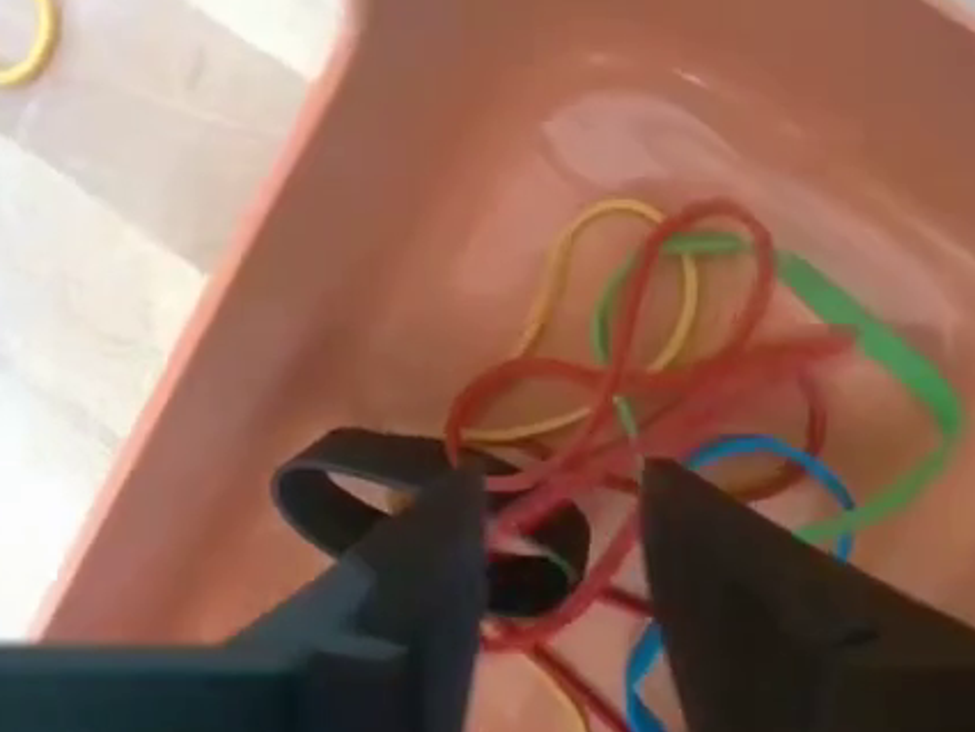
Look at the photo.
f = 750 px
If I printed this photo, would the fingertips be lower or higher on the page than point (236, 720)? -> higher
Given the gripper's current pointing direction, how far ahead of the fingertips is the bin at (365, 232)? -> 3.8 cm
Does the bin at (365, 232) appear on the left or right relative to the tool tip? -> left
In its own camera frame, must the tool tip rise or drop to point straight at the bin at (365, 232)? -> up
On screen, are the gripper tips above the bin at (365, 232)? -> no
